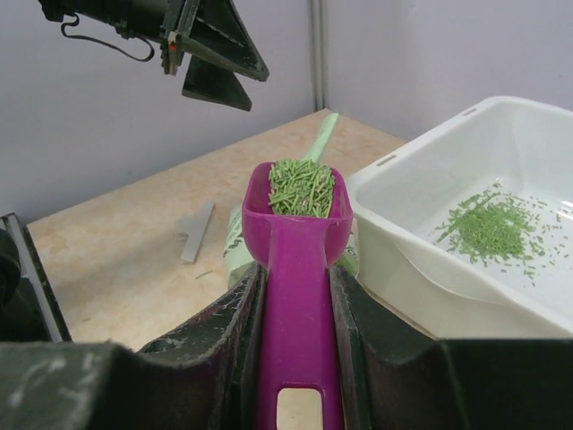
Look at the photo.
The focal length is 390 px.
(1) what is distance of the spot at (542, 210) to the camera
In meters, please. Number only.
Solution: 0.599
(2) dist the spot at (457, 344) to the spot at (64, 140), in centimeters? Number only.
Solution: 82.4
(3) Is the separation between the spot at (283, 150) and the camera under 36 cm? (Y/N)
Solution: N
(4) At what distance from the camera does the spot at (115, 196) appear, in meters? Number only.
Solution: 0.756
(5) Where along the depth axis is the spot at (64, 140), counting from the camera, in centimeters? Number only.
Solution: 72.9
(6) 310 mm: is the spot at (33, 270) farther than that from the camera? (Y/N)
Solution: Y
